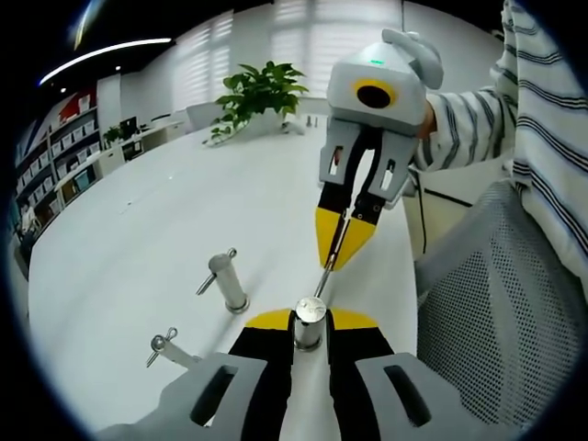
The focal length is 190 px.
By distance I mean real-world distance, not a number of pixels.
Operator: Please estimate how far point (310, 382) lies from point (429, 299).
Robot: Around 7.3 in.
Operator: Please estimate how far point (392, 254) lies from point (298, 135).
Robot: Around 28.6 in.
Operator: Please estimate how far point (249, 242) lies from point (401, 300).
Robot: Around 8.0 in.
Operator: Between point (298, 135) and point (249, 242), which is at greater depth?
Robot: My answer is point (298, 135).
